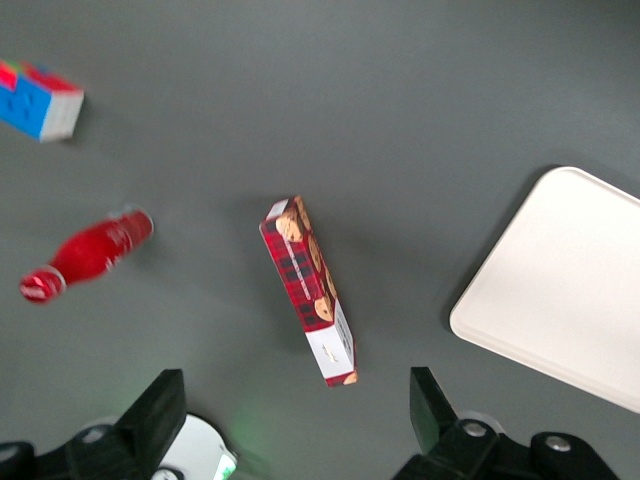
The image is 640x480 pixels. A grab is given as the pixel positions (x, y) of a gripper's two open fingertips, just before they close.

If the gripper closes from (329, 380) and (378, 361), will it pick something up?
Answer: No

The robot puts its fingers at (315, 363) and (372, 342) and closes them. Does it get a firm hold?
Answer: No

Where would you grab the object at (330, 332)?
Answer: [[283, 300], [344, 293]]

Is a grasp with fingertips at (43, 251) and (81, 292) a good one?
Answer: Yes

